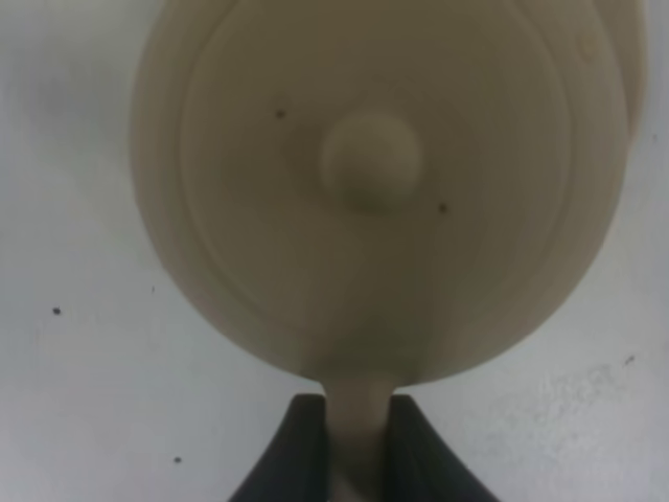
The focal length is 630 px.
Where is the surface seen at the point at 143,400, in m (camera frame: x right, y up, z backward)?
(-0.067, -0.054, -0.226)

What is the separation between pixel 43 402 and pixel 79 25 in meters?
0.131

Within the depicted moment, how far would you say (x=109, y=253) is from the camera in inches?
8.11

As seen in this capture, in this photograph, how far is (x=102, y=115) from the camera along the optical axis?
0.188 m

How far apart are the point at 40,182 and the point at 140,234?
35 mm

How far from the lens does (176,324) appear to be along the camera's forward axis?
0.692ft

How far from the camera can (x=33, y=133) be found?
0.636 feet

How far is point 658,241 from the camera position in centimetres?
17.9

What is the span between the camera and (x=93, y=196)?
19.9 centimetres

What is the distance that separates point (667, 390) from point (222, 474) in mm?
152

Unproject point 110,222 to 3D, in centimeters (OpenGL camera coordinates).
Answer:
(-7.0, 0.8, -20.2)

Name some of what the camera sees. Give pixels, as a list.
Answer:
- small round knob (370, 158)
- brown teapot (376, 187)

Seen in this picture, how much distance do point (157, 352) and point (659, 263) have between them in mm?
159

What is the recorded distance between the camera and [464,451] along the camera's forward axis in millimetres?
216

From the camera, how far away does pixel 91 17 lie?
0.583 feet
